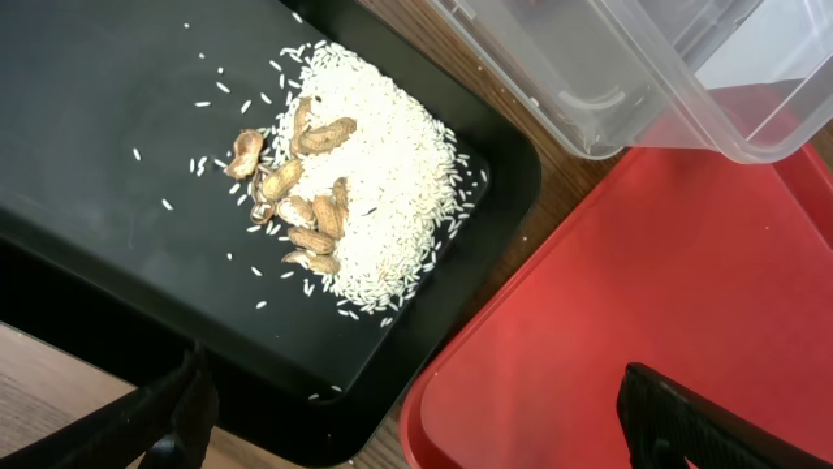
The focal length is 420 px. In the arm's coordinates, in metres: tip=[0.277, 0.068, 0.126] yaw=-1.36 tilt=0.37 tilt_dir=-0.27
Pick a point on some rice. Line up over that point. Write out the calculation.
Rice: at (371, 196)
Where the gripper would land: (371, 267)
Error right in the image: about 0.000 m
Error up in the image: about 0.037 m
Image right, in the arm's axes = (cos(yaw), sin(yaw)) = (cos(-1.36), sin(-1.36)) = (0.209, -0.978)
Image up, in the arm's axes = (-sin(yaw), cos(yaw)) = (0.978, 0.209)
Move = error right * image right + error up * image up = 0.000 * (0.209, -0.978) + 0.037 * (0.978, 0.209) = (0.036, 0.008) m
New position = tip + move = (0.277, 0.068) + (0.036, 0.008) = (0.313, 0.076) m
Distance to move = sqrt(0.036^2 + 0.008^2) = 0.037 m
Lined up before moving (within 0.02 m)? 0.037 >= 0.02, so no
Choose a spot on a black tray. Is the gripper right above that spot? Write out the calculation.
Black tray: at (90, 117)
Where the gripper would land: (371, 267)
Error right in the image: about -0.129 m
Error up in the image: about 0.073 m
Image right, in the arm's axes = (cos(yaw), sin(yaw)) = (cos(-1.36), sin(-1.36)) = (0.209, -0.978)
Image up, in the arm's axes = (-sin(yaw), cos(yaw)) = (0.978, 0.209)
Move = error right * image right + error up * image up = -0.129 * (0.209, -0.978) + 0.073 * (0.978, 0.209) = (0.044, 0.141) m
New position = tip + move = (0.277, 0.068) + (0.044, 0.141) = (0.321, 0.209) m
Distance to move = sqrt(0.044^2 + 0.141^2) = 0.148 m
Lined up (within 0.02 m)? 0.148 >= 0.02, so no
